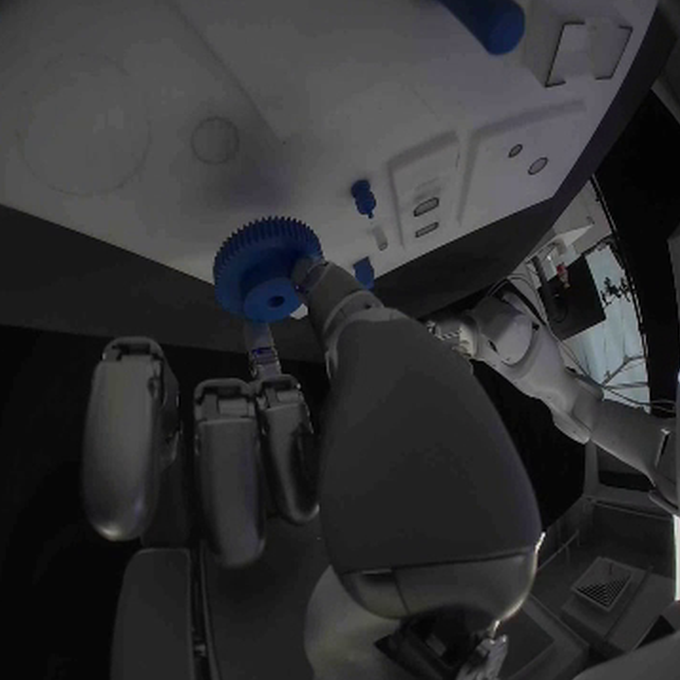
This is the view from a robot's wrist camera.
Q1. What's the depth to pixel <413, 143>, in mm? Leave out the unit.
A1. 144

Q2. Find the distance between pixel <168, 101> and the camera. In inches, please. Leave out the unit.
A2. 2.9

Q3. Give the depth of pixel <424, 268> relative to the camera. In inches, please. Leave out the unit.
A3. 13.6

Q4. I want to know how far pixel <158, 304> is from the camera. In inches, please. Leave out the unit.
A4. 7.2

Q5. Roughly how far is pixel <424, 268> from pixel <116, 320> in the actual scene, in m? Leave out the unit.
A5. 0.362

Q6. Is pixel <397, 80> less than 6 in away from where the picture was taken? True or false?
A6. True.

